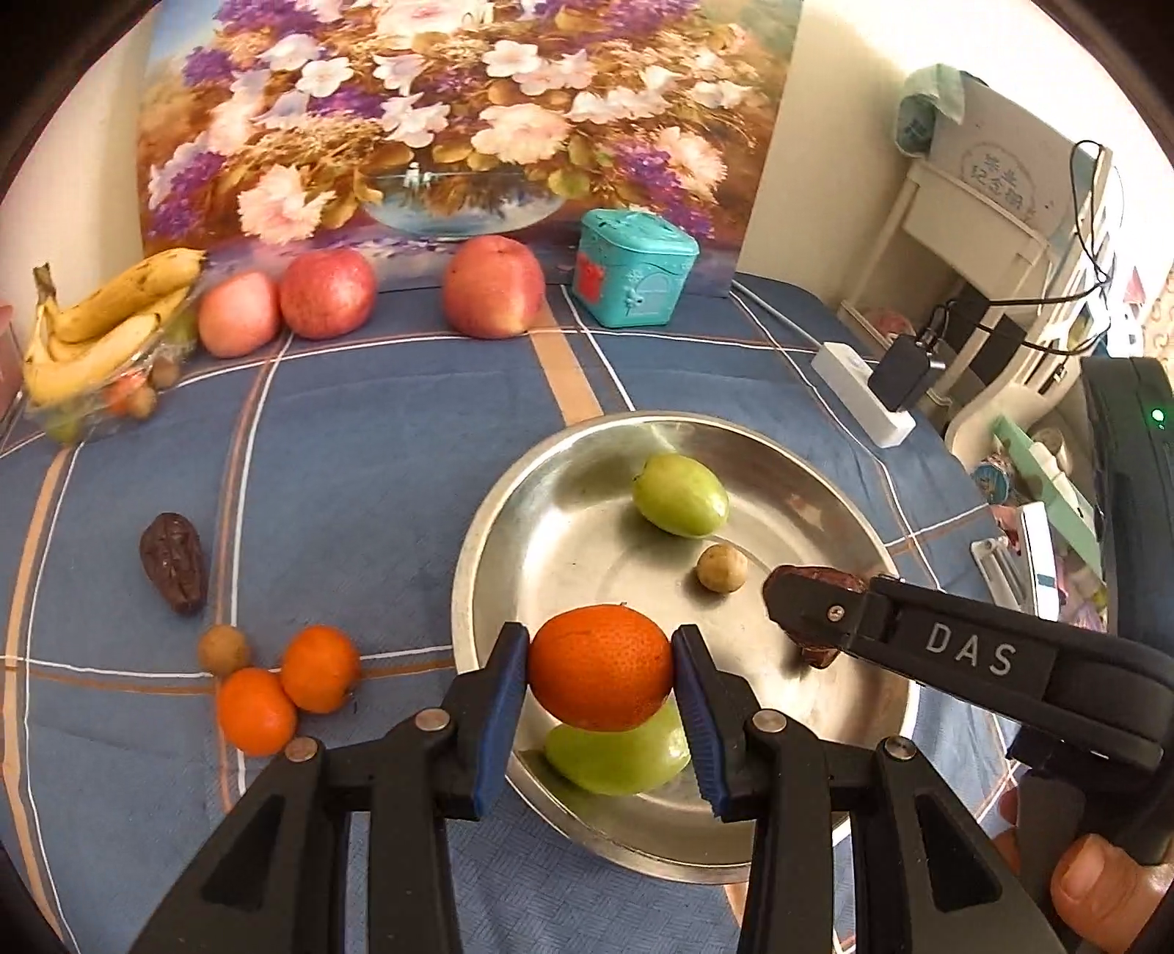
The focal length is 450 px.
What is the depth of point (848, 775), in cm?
6.2
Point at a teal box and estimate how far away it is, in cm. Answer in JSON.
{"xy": [633, 260], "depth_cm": 29.1}
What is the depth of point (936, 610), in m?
0.069
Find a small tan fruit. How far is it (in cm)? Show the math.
Pixel: (723, 564)
Edges: (696, 568), (748, 568)
Apparent size = 748 - 696 = 52 px
Real size: about 2.6 cm
Distance = focal length * real size / apparent size = 450 * 2.6 / 52 = 22.5 cm
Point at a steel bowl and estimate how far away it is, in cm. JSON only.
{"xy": [556, 538], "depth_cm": 21.9}
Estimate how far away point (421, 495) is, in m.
0.218
